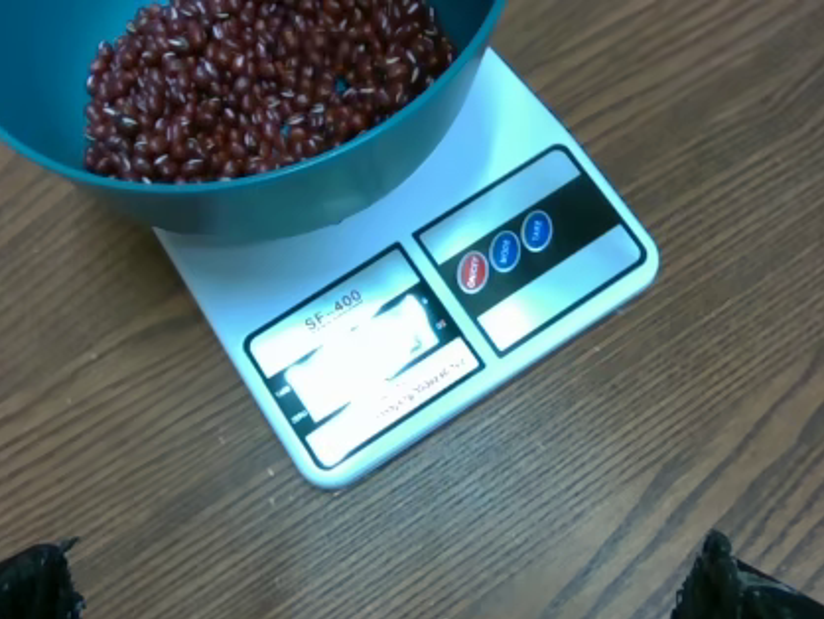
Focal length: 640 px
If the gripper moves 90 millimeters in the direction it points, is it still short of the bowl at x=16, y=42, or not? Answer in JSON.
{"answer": true}
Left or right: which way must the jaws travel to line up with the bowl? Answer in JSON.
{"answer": "left"}
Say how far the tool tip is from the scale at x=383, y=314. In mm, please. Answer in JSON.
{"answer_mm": 143}
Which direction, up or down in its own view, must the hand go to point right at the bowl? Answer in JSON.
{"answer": "up"}
